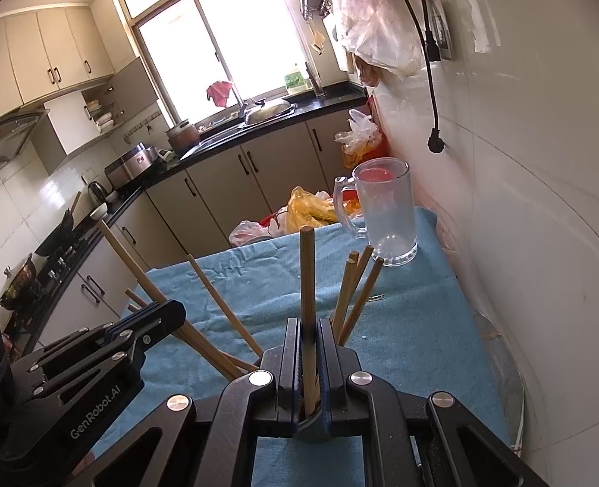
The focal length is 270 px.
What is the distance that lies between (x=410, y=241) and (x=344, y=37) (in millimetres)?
438

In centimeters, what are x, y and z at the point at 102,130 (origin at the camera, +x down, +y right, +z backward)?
(-87.1, -147.8, -145.2)

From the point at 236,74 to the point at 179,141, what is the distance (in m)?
0.633

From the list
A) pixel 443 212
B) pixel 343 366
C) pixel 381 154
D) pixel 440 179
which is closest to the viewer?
pixel 343 366

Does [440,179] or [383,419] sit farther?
[440,179]

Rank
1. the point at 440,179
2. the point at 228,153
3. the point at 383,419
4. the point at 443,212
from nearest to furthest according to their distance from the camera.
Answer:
the point at 383,419
the point at 440,179
the point at 443,212
the point at 228,153

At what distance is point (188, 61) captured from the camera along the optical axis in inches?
59.54

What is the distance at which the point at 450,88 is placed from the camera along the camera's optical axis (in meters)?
0.359

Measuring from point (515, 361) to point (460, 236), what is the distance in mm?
322

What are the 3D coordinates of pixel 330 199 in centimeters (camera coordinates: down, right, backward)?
(-15.6, 11.0, -91.7)

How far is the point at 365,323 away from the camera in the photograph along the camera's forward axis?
1.107 feet

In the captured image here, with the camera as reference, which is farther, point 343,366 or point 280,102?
point 280,102

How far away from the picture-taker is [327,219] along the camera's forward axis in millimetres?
832

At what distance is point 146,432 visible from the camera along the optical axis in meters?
0.046

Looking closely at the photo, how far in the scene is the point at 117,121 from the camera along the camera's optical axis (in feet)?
5.344

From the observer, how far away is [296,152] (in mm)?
1359

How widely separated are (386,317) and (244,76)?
1893mm

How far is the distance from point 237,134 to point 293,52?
787 mm

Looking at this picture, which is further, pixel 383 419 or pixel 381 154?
pixel 381 154

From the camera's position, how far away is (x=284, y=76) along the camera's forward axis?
1.558 metres

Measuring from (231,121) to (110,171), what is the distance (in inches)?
35.94

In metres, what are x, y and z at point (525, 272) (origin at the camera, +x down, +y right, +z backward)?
(0.038, 0.337, -0.286)

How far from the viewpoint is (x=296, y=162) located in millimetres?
1394
